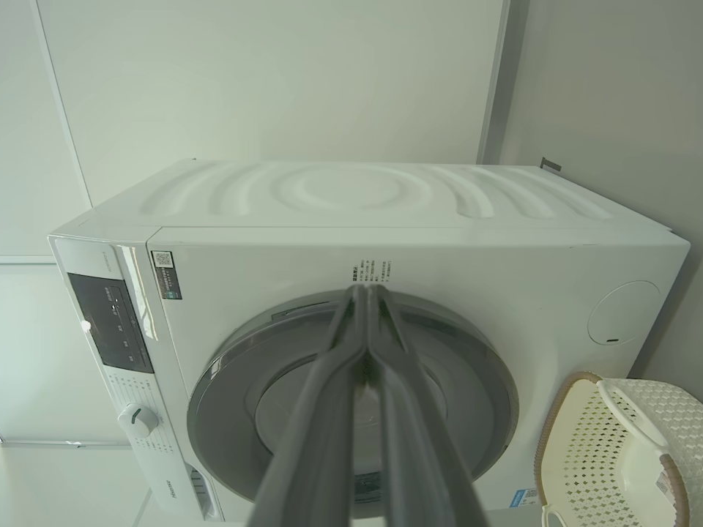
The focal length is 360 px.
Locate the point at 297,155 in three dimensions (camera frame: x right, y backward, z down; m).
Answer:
(-0.135, -0.928, -0.274)

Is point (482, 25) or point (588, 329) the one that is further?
point (482, 25)

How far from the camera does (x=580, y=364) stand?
47.1 centimetres

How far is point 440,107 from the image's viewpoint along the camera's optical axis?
0.884 metres

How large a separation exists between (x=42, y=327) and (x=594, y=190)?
4.929ft

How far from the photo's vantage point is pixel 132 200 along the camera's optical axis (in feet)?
1.634

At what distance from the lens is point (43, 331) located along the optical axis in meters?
1.106

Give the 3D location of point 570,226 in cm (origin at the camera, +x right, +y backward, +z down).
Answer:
(27.7, -45.0, -4.7)

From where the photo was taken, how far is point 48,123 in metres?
0.865

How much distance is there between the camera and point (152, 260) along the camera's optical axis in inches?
15.26

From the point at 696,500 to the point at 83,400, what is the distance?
1606mm

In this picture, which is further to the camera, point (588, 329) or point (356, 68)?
point (356, 68)

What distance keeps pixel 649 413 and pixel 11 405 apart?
6.013 feet

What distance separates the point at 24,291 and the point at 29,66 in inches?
24.64

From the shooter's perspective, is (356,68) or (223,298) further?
(356,68)

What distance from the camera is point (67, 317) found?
42.69 inches

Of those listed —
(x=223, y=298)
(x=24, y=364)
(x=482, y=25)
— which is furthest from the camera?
(x=24, y=364)

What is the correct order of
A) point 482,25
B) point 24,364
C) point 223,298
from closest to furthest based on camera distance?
1. point 223,298
2. point 482,25
3. point 24,364

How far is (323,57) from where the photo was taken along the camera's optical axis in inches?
32.91

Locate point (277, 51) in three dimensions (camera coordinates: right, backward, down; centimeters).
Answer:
(-16.3, -83.0, -47.3)

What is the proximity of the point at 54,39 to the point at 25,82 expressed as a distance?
124mm

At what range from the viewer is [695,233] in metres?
0.429

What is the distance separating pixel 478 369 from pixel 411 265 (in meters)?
0.158
